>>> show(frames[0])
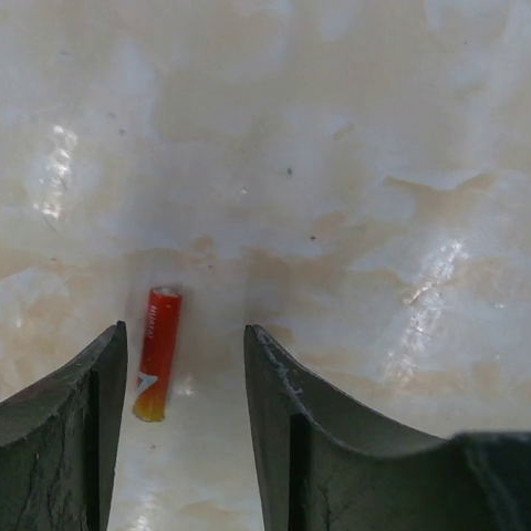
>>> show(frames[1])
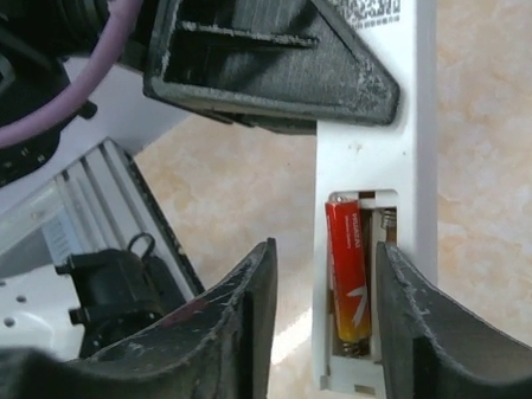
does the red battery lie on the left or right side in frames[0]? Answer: left
